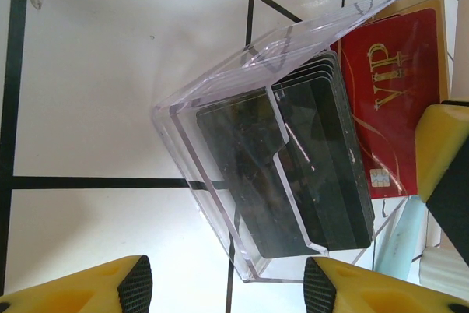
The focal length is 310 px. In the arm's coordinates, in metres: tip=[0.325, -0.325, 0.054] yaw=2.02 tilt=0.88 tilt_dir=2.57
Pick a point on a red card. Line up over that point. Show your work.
Red card: at (388, 57)
Spot straight below the gripper: (149, 239)
Gap right in the picture ≈ 0.074 m
Gap up in the picture ≈ 0.075 m
Picture right, in the arm's axes = (cos(yaw), sin(yaw)) = (cos(2.02), sin(2.02)) = (-0.434, 0.901)
Picture up, in the arm's axes = (-sin(yaw), cos(yaw)) = (-0.901, -0.434)
Move = gap right · picture right + gap up · picture up = 0.074 · (-0.434, 0.901) + 0.075 · (-0.901, -0.434) = (-0.100, 0.034) m
New position = tip + move = (0.325, -0.325) + (-0.100, 0.034) = (0.225, -0.291) m
Distance to move = √((-0.100)² + 0.034²) = 0.106 m
Lined up before the move (within 0.02 m)? 0.106 ≥ 0.02, so no
